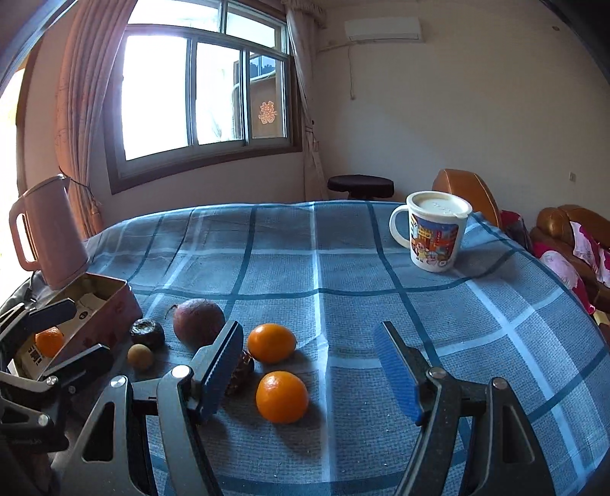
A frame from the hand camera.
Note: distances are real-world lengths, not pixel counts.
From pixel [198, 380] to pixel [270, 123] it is 2389 mm.
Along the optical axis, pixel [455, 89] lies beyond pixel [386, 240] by 1041 mm.
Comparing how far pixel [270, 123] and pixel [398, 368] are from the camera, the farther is pixel [270, 123].
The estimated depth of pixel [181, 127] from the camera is 1170 mm.
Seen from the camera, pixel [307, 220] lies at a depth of 390 mm.
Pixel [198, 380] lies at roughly 69 mm from the camera.
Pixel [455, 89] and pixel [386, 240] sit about 2291 mm from each other.
